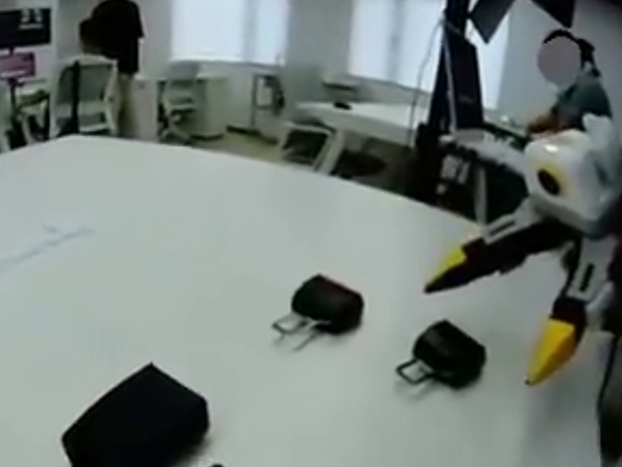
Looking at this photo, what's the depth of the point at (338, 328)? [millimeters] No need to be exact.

364 mm

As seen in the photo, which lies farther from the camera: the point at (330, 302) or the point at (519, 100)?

the point at (519, 100)

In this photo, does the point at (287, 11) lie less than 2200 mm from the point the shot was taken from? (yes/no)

no

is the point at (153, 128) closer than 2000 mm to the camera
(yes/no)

no

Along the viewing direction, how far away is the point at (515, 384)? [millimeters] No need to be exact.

337 mm

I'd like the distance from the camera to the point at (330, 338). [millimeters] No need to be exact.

350 mm

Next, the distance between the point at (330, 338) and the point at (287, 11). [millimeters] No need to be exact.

4339 mm

